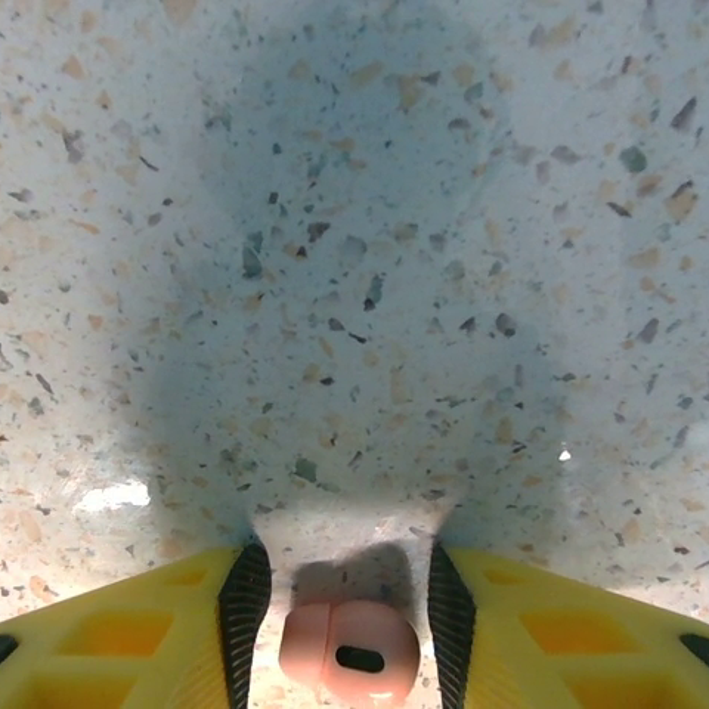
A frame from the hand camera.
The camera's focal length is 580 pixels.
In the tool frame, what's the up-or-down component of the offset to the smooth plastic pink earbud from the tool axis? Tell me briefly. A correction of 0.3 cm down.
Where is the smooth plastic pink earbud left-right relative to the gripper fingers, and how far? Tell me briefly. My estimate is 0.2 cm to the right.
